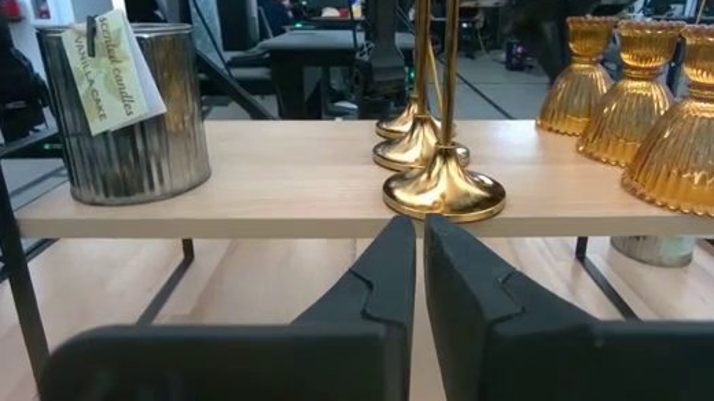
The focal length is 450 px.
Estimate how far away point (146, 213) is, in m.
0.230
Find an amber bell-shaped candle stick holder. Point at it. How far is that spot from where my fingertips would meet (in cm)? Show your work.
Where the fingertips would meet: at (421, 231), depth ≈ 10.9 cm
Amber bell-shaped candle stick holder: at (694, 172), depth ≈ 23.5 cm
Ahead = object depth - fingertip depth = 23.5 - 10.9 = 12.6 cm
Right of the fingertips ≈ 15.7 cm
Down from the fingertips ≈ -0.9 cm
Distance = √(ahead² + right² + down²) = √(12.6² + 15.7² + (-0.9)²) = 20.2 cm
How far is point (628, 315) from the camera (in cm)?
37.5
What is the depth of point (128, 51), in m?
0.217
